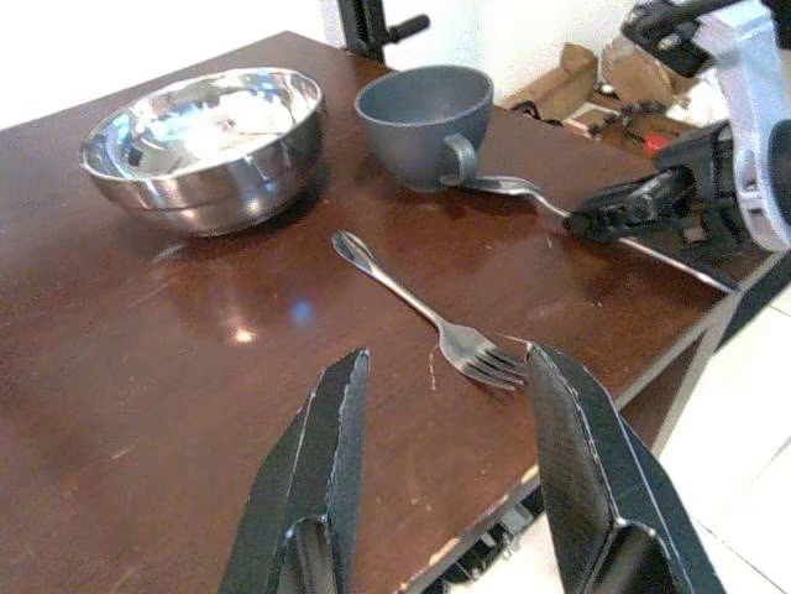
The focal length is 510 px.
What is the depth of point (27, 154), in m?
0.557
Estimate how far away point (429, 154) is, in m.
0.345
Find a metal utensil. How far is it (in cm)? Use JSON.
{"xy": [249, 135], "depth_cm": 42.2}
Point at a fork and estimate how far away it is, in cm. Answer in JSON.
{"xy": [465, 347], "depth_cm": 27.6}
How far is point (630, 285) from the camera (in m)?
0.290
